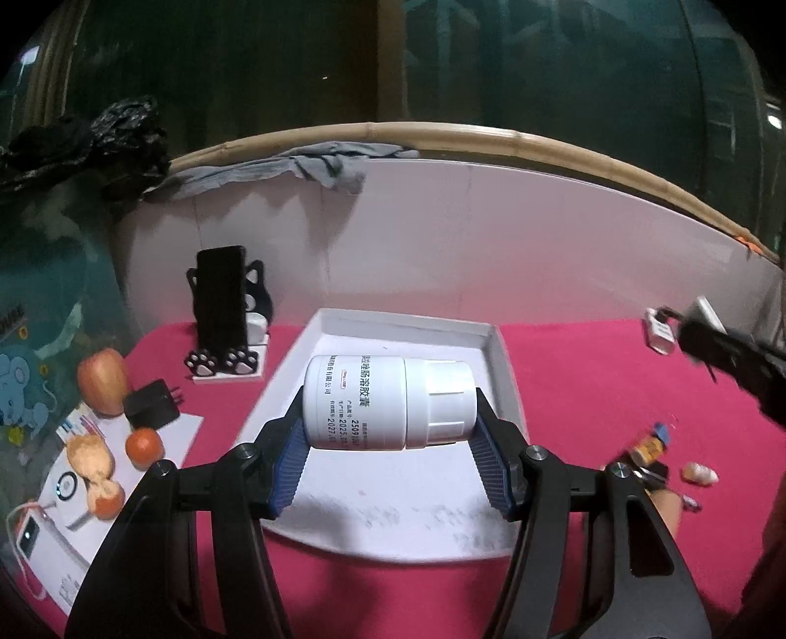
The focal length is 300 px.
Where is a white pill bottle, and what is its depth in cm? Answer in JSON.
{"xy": [361, 402], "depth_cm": 9.3}
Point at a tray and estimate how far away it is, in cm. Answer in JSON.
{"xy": [407, 507], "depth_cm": 22.3}
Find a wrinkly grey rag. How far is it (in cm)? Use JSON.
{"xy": [334, 165], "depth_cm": 33.9}
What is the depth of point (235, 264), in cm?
35.1
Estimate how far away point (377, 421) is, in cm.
9.2
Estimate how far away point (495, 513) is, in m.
0.212
